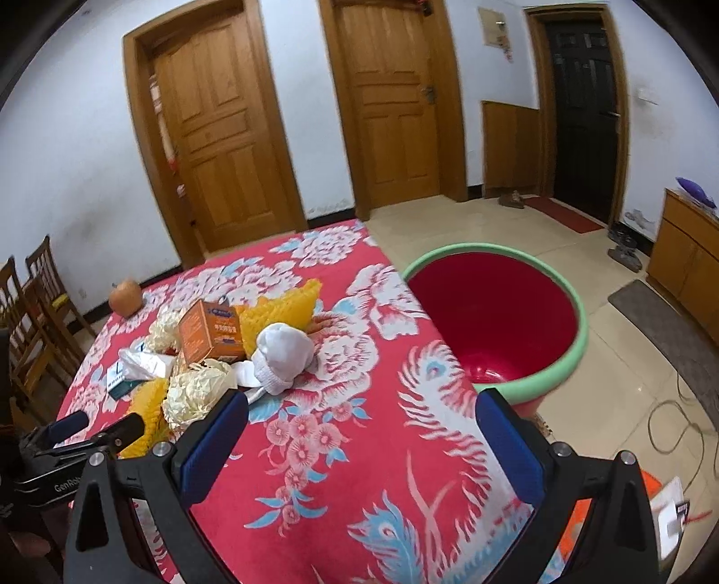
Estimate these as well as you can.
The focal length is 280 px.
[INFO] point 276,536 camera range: 0.12 m
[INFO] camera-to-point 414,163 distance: 2.03 m
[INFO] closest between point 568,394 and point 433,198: point 568,394
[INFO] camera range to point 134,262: 1.53 m
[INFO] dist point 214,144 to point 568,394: 2.42 m
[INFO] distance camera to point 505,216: 1.76 m
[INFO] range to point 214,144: 1.52 m
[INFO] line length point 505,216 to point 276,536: 2.16 m
